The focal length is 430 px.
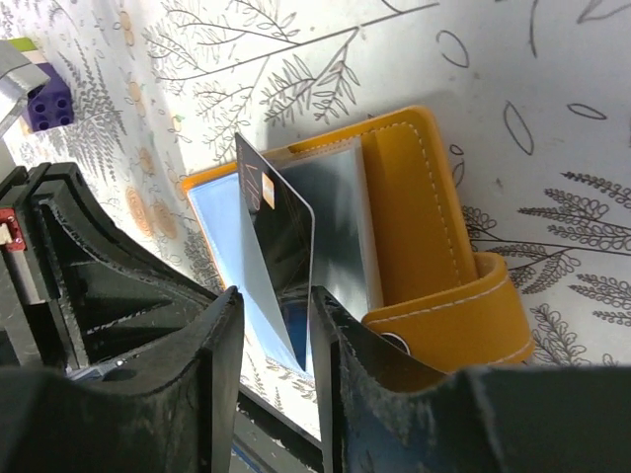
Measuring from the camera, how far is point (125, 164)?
28.7cm

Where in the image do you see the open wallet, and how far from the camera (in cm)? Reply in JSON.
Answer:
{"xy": [414, 188], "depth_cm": 12.2}

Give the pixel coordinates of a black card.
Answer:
[278,232]

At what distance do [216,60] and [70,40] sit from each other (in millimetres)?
168

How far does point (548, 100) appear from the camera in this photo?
0.097m

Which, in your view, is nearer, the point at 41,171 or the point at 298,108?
the point at 298,108

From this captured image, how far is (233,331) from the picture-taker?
113mm

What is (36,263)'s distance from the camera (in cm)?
18.1

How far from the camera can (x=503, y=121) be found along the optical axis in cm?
10.5

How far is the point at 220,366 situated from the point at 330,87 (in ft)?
0.303

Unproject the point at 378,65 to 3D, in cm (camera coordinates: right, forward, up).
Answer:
(1.7, 12.2, 4.8)

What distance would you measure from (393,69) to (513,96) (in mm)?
33

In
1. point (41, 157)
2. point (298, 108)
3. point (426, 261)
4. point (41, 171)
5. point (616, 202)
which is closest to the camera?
point (616, 202)

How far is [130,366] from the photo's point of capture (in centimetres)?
7.8

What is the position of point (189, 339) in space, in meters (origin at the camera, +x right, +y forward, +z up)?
(-0.029, 0.095, -0.023)

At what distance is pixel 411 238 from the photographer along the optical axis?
0.126 meters

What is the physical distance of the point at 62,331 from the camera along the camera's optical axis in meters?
0.205

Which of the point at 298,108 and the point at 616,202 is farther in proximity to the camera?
the point at 298,108
